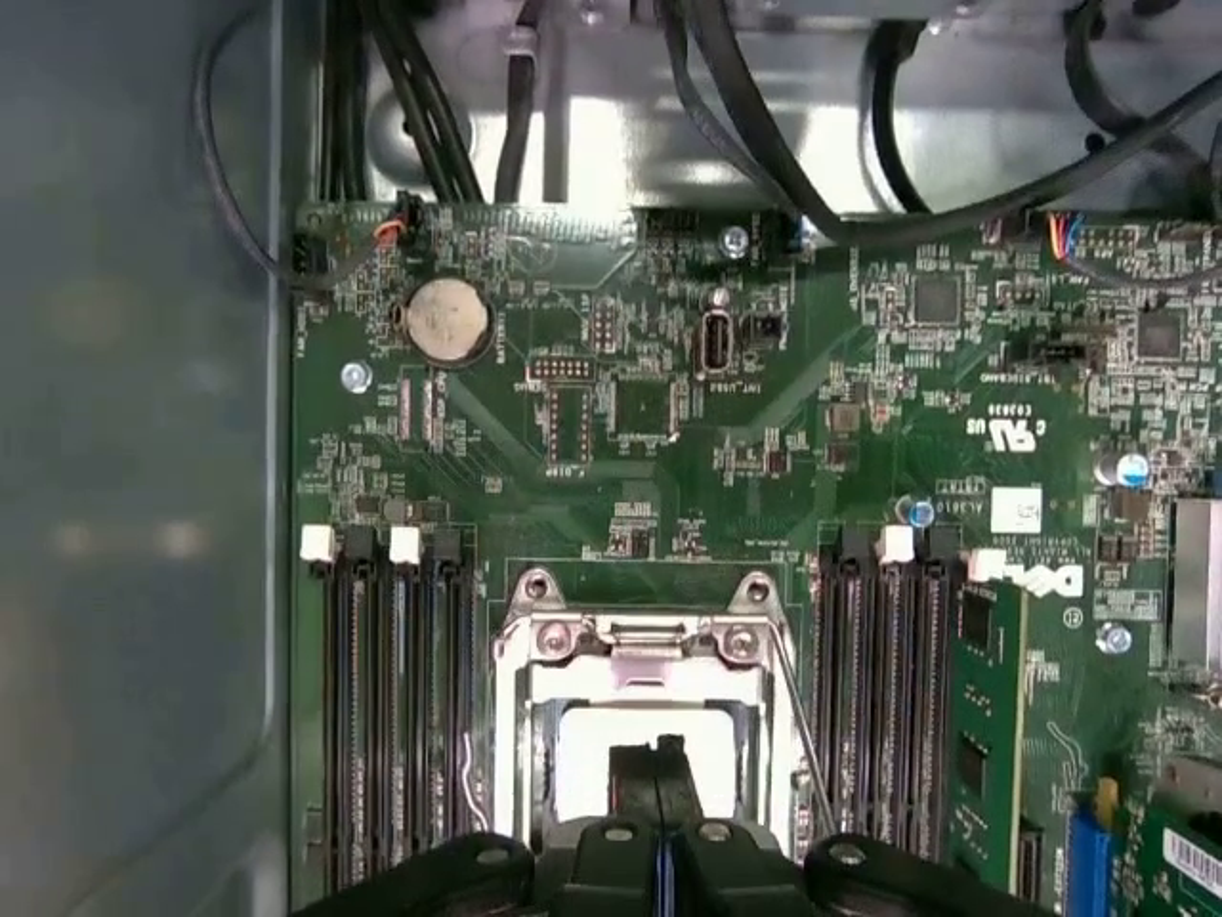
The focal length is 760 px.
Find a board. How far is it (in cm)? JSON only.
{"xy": [684, 409], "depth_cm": 19.2}
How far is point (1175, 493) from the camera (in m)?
0.193
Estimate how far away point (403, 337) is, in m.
0.187
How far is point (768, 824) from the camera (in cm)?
19.2
